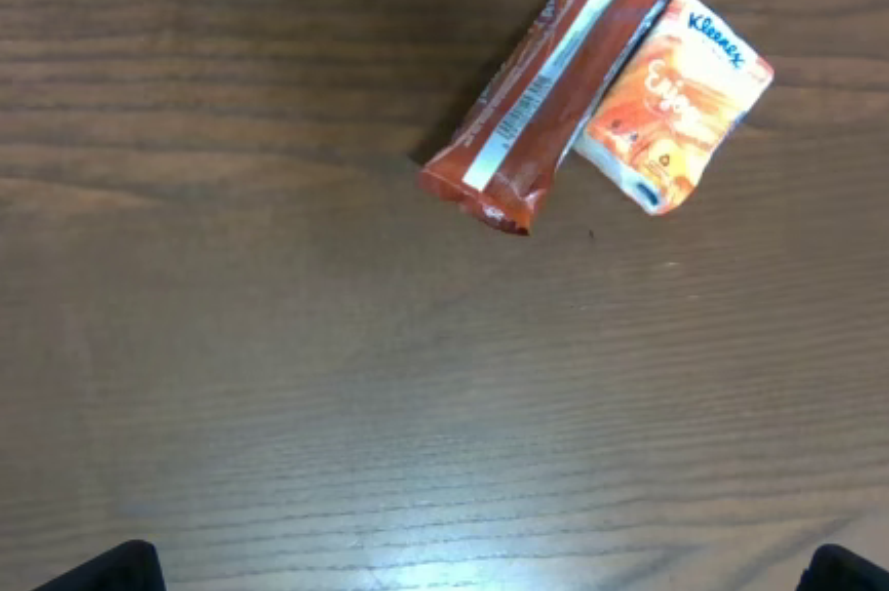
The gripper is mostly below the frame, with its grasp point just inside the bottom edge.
1. Along the direction of approach, how far does the thin orange snack bar at pixel <493, 169> lie ahead of the tips in inches? Format: JSON
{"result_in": 7.6}
2. With a tolerance of 0.4 inches, is the gripper pointed at the thin orange snack bar at pixel <493, 169>? Format: JSON
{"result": false}
